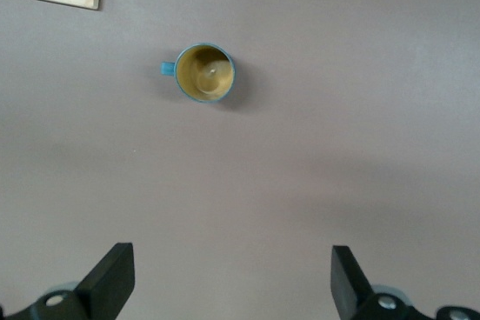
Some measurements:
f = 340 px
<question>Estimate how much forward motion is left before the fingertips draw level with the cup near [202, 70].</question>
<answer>0.403 m</answer>
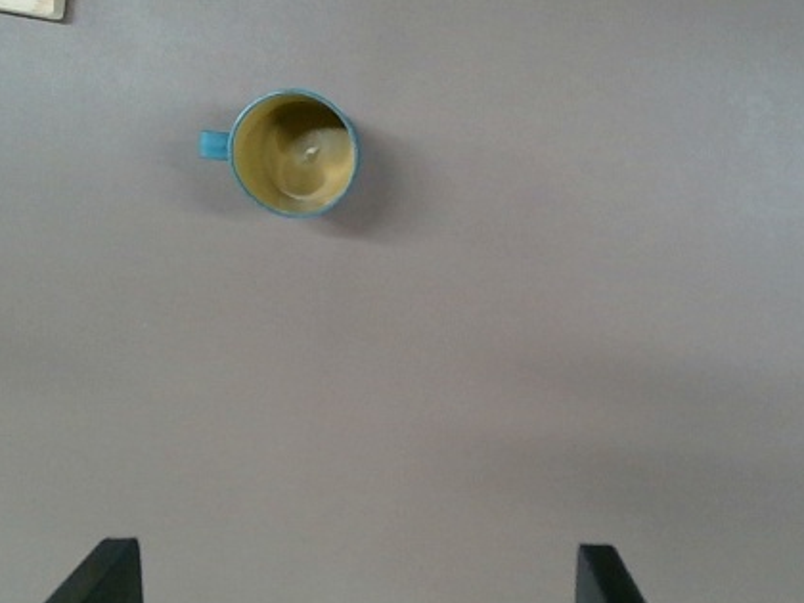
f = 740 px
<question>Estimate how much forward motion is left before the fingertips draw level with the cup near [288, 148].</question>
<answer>0.418 m</answer>
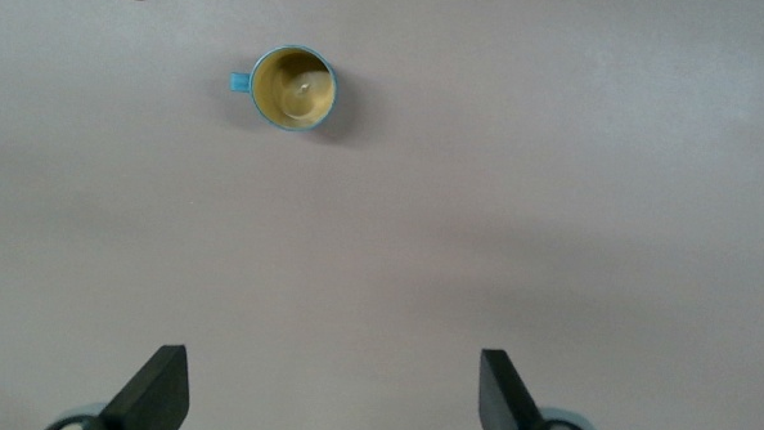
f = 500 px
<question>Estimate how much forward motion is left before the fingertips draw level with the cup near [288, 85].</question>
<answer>0.418 m</answer>
